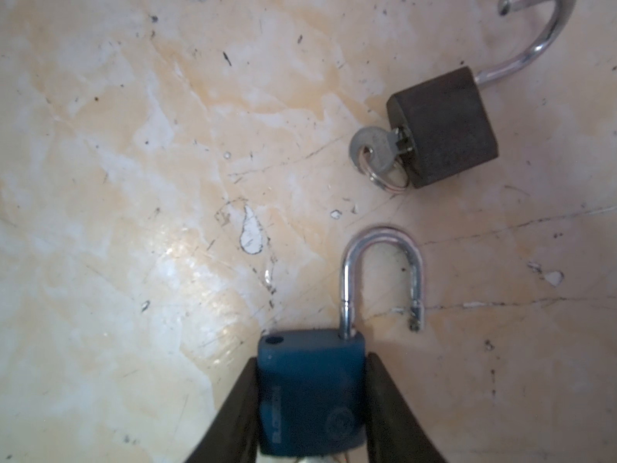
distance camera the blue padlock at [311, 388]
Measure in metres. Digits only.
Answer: 0.085
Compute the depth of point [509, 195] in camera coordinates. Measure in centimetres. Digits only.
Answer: 10.0
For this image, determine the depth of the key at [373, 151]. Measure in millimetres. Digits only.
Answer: 91
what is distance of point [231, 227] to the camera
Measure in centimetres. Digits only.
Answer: 9.8
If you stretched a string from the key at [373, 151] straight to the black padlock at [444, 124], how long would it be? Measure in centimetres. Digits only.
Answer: 2.4
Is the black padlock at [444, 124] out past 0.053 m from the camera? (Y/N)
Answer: Y
